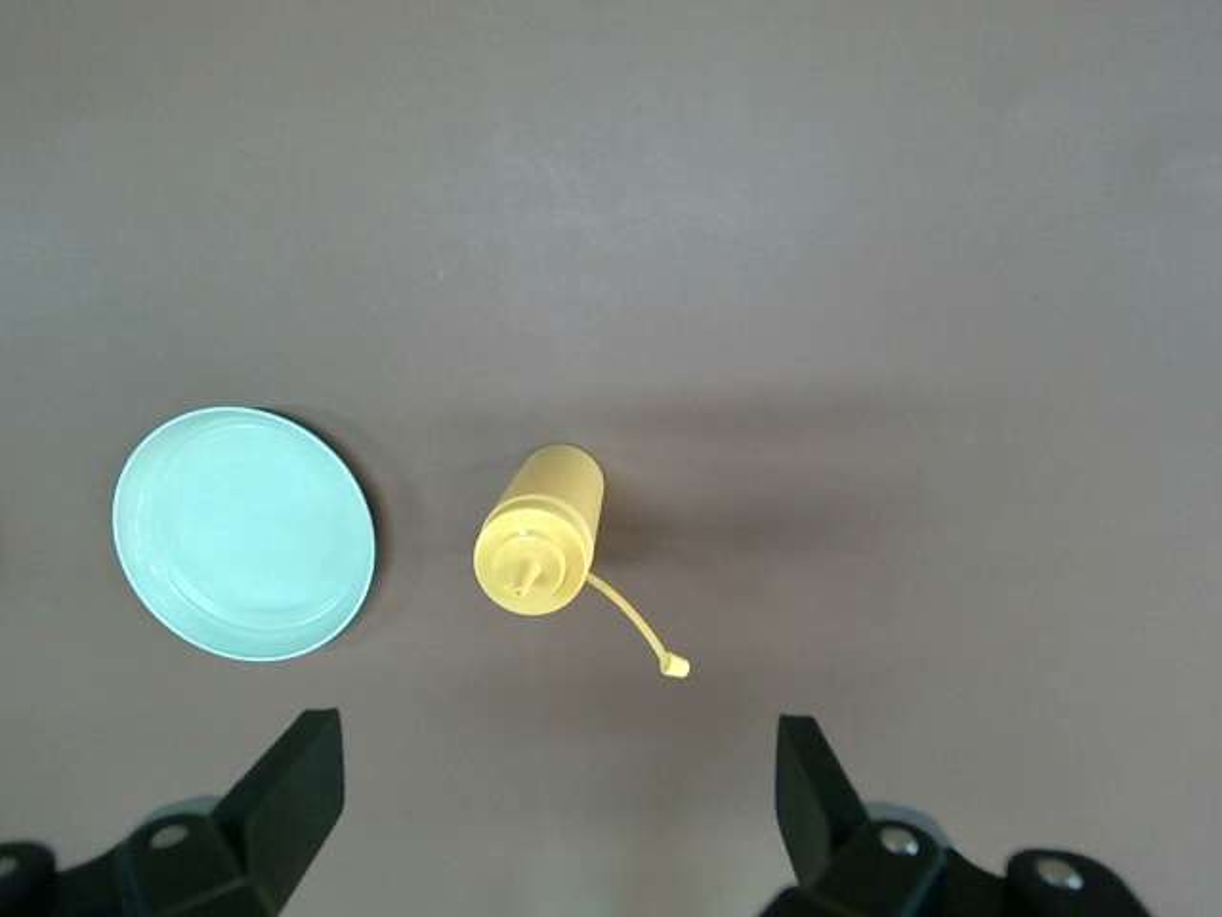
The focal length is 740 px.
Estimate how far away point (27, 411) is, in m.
0.56
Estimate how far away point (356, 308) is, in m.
0.53
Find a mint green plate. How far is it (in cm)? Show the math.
Location: (243, 524)
Edges: (115, 533), (373, 533)
Span in pixels = 373 - 115 = 258 px
True span ~ 19.4 cm
Distance = focal length * true span / span in pixels = 740 * 19.4 / 258 = 55.6 cm
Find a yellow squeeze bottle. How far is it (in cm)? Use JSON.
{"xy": [537, 539], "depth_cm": 38.6}
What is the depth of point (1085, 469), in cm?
53.8
